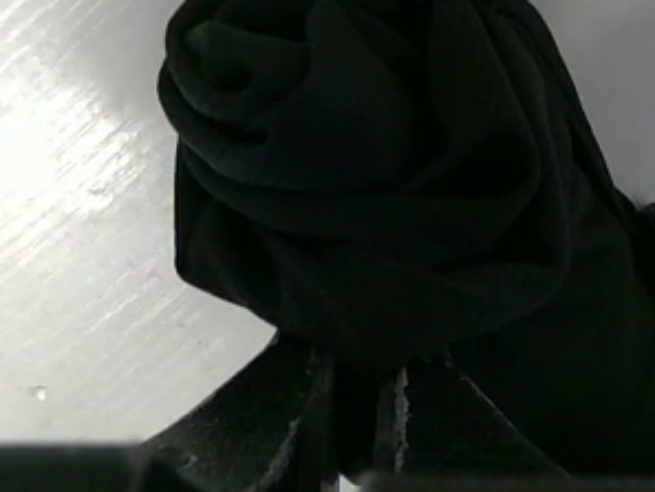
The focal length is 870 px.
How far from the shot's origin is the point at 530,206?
0.382 feet

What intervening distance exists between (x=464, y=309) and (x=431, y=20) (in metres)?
0.04

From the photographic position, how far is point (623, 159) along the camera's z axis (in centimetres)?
17.1

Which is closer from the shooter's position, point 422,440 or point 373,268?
point 422,440

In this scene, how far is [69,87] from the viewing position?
140 millimetres

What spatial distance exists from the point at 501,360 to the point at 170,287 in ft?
0.21

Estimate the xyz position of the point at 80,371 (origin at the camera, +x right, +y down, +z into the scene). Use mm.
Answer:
(-49, 25, 180)

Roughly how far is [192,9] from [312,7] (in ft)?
0.06

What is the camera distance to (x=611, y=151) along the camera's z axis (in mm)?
169

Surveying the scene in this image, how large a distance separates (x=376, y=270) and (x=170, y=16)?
5.4 cm

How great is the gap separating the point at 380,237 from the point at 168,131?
0.05m

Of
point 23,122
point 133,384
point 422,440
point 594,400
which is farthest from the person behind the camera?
point 133,384

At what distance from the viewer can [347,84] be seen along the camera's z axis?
0.355ft

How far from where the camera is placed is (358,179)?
0.11 m

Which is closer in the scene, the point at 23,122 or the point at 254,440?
the point at 254,440

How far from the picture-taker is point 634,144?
170 mm

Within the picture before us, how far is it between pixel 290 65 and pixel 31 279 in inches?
3.06

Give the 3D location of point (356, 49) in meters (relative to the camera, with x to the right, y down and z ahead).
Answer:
(0.004, -0.025, 0.111)

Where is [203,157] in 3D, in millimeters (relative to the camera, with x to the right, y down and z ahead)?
(-16, -12, 116)

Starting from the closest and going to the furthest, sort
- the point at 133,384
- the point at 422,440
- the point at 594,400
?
1. the point at 422,440
2. the point at 594,400
3. the point at 133,384

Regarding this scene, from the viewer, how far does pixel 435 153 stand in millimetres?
114

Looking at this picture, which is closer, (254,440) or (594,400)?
(254,440)

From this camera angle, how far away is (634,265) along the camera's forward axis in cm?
17.2
